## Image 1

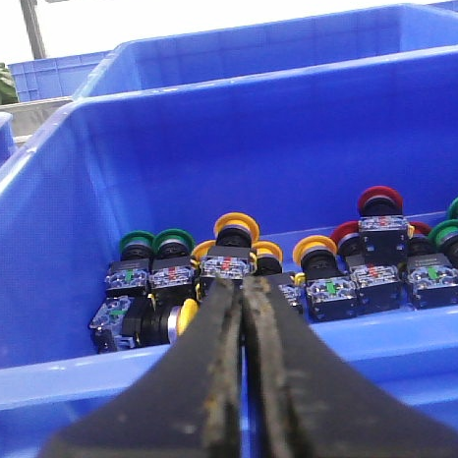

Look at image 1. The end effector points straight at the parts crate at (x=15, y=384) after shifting 2.8 inches left and 1.5 inches down.
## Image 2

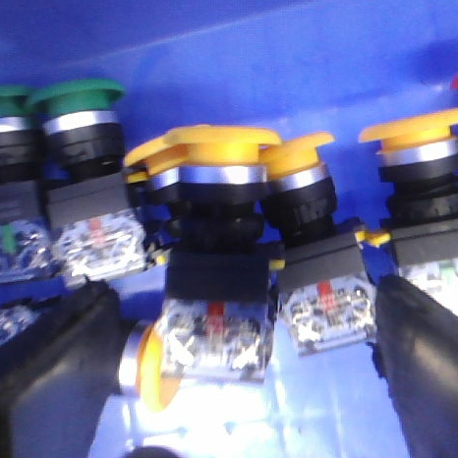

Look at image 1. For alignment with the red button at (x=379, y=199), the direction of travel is right.
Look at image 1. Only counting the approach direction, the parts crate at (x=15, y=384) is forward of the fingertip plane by 1.2 inches.
